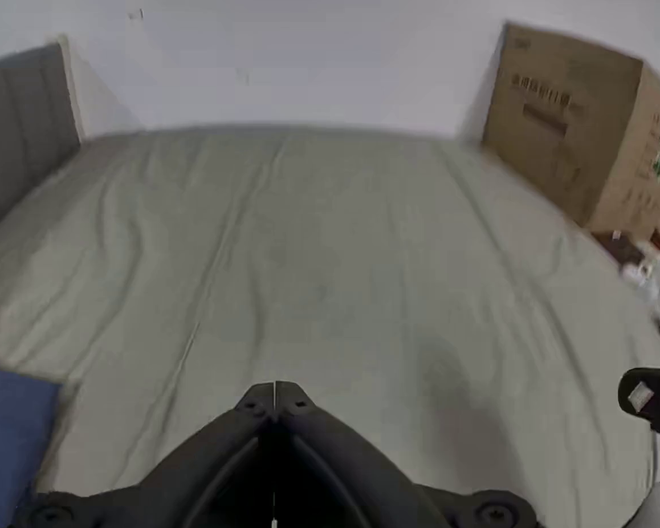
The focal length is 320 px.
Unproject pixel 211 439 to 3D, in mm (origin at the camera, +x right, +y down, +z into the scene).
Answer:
(-29, 47, 73)

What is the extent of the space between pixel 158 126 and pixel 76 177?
40.1cm

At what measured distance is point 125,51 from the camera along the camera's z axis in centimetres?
71.3

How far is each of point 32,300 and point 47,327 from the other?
2.72 inches

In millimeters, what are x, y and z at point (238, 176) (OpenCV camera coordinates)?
(-191, -187, 653)

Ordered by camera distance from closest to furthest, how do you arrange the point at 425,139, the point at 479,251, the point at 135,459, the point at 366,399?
the point at 135,459 → the point at 366,399 → the point at 479,251 → the point at 425,139

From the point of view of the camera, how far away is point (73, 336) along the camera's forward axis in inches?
12.01

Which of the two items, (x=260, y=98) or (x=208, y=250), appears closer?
(x=208, y=250)

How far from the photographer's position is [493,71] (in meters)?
0.981

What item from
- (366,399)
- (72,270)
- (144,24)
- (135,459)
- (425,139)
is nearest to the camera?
(135,459)

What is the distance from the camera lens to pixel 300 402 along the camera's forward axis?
0.310 ft

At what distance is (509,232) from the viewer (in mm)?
631

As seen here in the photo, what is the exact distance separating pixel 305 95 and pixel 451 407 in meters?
0.954

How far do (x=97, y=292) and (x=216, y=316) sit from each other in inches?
7.07

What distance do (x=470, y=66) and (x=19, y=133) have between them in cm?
140.2

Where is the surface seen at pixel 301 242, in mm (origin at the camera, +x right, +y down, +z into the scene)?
(-44, -35, 509)

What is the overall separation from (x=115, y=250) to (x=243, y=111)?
0.698m

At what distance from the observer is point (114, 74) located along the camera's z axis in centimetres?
74.8

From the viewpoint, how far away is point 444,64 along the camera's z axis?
946 mm

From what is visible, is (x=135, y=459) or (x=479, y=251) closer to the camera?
(x=135, y=459)

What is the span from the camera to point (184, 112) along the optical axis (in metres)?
0.897

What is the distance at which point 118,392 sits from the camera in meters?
0.271

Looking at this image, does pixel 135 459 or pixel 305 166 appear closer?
pixel 135 459
